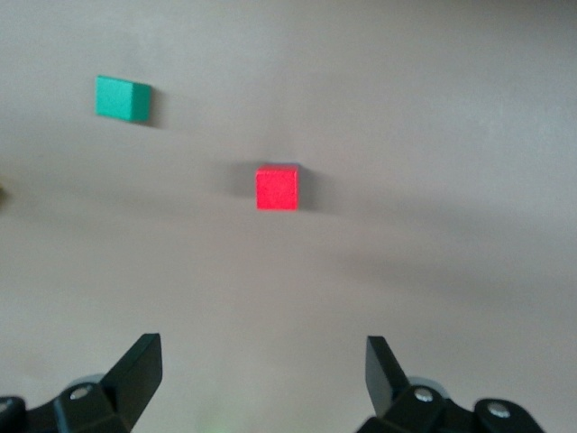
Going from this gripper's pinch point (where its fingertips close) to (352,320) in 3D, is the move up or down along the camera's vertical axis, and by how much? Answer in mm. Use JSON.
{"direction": "down", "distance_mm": 108}

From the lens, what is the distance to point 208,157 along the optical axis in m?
0.511

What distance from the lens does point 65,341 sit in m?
0.618

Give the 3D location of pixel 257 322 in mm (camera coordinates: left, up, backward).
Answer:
(56, -174, -581)

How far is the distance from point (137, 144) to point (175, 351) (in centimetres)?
35.5

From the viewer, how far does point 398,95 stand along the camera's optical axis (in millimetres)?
472

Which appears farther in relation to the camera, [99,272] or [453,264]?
[99,272]

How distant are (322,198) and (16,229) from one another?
498mm

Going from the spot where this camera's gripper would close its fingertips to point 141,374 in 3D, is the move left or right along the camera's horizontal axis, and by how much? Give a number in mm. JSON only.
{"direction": "left", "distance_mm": 45}

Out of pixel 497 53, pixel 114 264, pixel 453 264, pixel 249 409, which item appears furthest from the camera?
pixel 249 409

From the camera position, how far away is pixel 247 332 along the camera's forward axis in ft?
1.927

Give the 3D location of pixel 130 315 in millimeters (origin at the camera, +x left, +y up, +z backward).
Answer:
(275, -167, -594)

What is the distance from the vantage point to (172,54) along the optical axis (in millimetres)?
475

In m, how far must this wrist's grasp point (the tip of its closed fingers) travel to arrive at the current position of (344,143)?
0.379

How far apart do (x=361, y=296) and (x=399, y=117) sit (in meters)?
0.276

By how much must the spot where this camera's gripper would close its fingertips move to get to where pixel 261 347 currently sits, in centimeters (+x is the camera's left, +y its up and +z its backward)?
(3.9, -16.2, -43.0)

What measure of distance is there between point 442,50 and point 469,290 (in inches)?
13.92

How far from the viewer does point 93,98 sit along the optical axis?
49.8cm

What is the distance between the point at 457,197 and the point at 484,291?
16.2cm

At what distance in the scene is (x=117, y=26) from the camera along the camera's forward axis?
18.49 inches

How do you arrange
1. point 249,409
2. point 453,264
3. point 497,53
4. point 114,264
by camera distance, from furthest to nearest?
point 249,409 > point 114,264 > point 453,264 > point 497,53

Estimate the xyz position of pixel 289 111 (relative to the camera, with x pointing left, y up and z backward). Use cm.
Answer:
(0.1, 14.9, -48.7)

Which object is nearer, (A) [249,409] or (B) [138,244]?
(B) [138,244]

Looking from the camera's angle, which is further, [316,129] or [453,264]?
[453,264]

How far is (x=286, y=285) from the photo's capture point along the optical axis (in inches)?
22.02

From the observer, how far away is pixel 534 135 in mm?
474

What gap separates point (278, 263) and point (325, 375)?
0.222 metres
